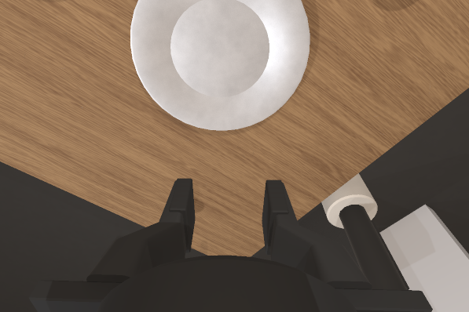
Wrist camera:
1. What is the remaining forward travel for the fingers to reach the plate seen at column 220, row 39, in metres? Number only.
0.281
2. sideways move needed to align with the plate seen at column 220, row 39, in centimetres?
1.4 to the left
